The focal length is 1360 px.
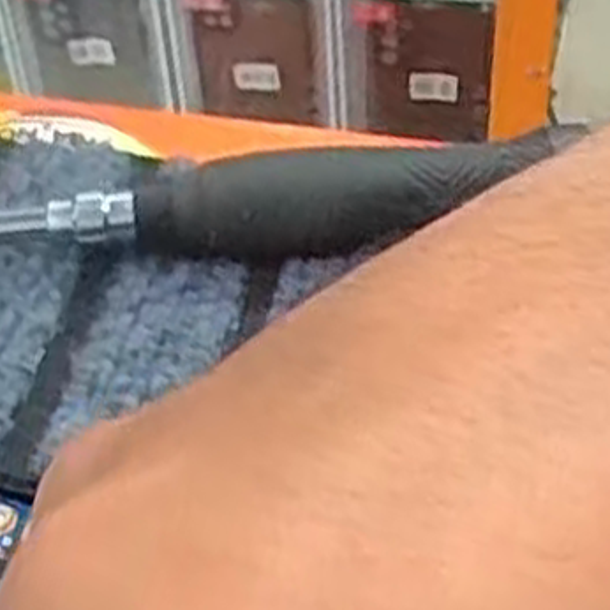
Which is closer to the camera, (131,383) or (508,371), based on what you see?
(508,371)

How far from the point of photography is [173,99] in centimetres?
91.6

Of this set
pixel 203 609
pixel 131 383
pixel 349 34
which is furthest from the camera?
pixel 349 34

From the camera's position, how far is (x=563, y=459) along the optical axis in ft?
0.384

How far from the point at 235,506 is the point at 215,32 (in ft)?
2.557

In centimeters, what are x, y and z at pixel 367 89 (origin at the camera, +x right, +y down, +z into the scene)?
(4.1, -14.3, 89.6)

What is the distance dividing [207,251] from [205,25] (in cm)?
60.2

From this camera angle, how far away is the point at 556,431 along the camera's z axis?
118 millimetres

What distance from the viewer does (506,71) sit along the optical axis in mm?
822

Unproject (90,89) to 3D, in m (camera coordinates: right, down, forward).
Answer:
(-0.147, -0.148, 0.927)

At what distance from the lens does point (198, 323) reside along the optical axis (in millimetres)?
281

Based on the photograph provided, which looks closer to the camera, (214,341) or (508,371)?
(508,371)

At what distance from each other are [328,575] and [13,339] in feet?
0.586

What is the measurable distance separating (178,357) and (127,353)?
0.035ft

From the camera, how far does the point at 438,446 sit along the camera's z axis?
11.9 cm

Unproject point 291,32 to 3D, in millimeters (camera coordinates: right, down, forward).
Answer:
(-9, -175, 866)

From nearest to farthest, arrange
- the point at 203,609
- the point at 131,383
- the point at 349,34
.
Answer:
the point at 203,609 → the point at 131,383 → the point at 349,34

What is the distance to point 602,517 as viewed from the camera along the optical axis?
11.4cm

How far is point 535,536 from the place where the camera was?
11.3 cm

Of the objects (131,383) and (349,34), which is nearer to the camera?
(131,383)

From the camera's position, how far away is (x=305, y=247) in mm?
290

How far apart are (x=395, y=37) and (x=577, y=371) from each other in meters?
0.747

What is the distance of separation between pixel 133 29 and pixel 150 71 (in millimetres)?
35
